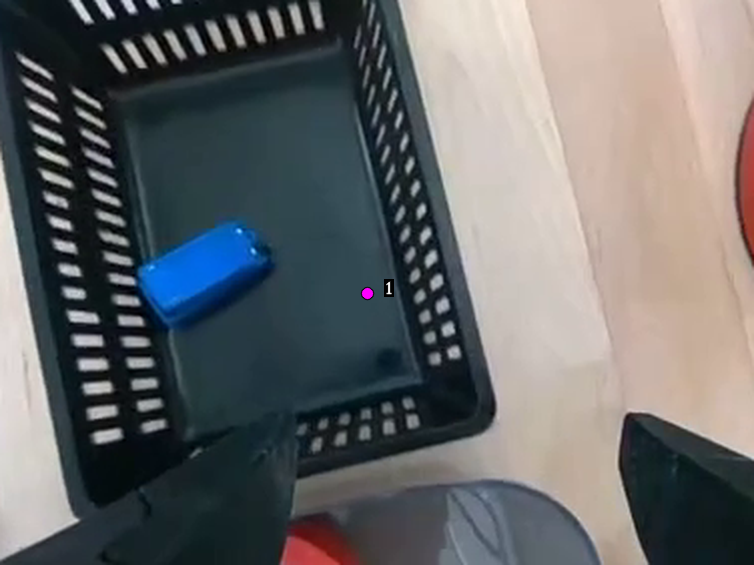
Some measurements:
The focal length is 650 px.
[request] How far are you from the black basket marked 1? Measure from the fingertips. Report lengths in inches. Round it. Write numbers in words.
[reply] five inches
